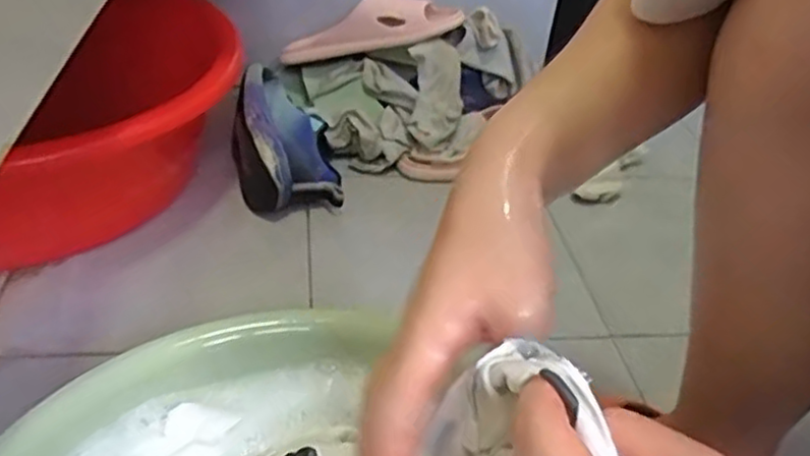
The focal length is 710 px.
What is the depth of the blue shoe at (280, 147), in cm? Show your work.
Edges: (257, 63), (292, 204)
Physical size across the line of sight ≈ 17.5 cm
Size in pixels = √((292 - 257)² + (204 - 63)²) = 145 px
Depth = focal length · physical size / size in pixels = 710 · 17.5 / 145 = 85.7 cm
